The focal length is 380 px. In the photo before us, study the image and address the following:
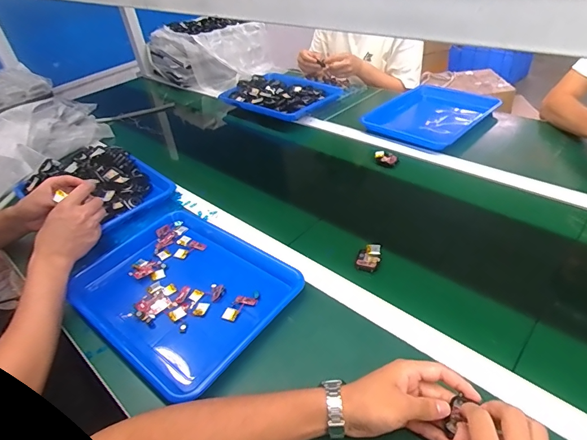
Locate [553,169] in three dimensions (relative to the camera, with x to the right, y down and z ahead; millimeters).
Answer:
(559, -109, 823)

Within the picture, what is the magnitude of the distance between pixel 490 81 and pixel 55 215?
228.0 cm

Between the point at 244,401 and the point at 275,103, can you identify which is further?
the point at 275,103

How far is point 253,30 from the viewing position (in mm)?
1347

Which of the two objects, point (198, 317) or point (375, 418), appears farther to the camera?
point (198, 317)

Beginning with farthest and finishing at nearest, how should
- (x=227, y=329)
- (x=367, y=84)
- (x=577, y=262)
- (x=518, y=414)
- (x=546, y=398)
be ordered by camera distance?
(x=367, y=84) → (x=577, y=262) → (x=227, y=329) → (x=546, y=398) → (x=518, y=414)

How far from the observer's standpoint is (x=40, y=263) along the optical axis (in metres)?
0.571

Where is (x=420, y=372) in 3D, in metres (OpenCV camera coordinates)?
(0.133, 0.160, 0.401)

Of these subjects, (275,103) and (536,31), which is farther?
(275,103)

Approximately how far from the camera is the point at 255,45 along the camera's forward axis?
1.383 m

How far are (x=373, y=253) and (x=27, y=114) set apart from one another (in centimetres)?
88.2

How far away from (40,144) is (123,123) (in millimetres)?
241

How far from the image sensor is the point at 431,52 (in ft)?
7.615

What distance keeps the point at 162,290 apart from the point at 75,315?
12.8cm

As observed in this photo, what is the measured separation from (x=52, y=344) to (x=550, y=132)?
41.88 inches

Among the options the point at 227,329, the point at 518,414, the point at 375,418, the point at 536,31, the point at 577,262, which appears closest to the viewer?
the point at 536,31

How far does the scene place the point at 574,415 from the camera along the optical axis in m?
0.420

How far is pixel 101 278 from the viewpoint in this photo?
2.123ft

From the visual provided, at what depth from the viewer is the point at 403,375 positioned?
0.400m

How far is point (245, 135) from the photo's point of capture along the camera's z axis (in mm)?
1483

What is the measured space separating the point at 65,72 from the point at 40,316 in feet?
5.657

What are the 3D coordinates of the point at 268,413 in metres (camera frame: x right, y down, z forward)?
(-0.025, 0.200, 0.394)

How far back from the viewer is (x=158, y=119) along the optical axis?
1.178 meters
